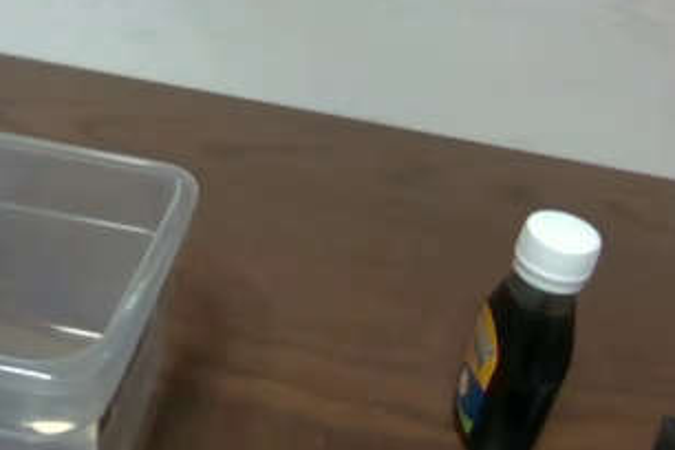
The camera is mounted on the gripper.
<question>Width across the white cap, please. (in cm)</question>
<answer>2.9 cm</answer>
<question>Identify the one closer to the camera: the white cap or the container located at (40, 223).</question>
<answer>The white cap</answer>
<question>what is distance between the white cap located at (559, 243) and the bottle located at (521, 345)
(in cm)</question>
<answer>4.6 cm</answer>
